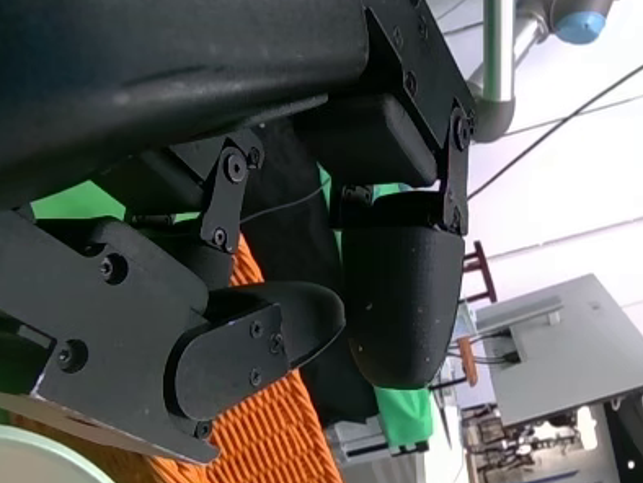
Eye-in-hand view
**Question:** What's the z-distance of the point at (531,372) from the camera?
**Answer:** around 1365 mm

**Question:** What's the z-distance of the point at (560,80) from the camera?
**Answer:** around 1864 mm

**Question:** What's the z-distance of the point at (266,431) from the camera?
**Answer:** around 453 mm

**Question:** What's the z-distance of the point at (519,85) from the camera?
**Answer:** around 1881 mm

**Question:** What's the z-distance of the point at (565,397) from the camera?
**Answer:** around 1253 mm

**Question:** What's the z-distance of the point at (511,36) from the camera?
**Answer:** around 1378 mm

